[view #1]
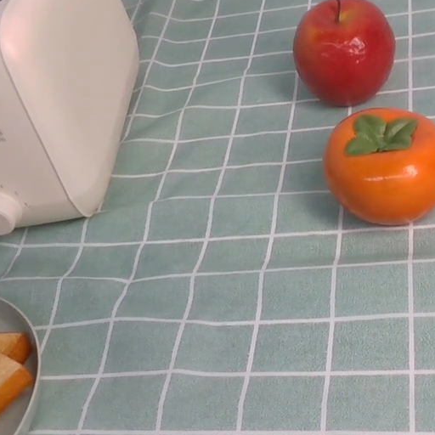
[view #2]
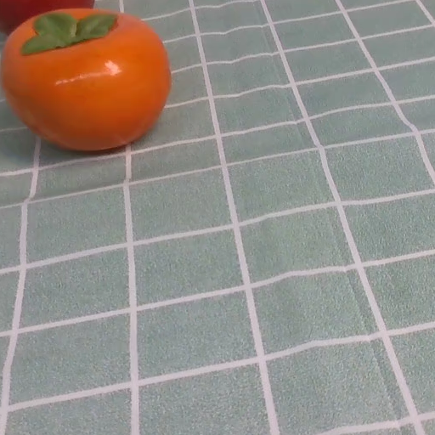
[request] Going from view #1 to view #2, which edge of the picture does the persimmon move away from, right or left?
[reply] Right.
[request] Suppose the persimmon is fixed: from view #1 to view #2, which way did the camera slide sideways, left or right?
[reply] Right.
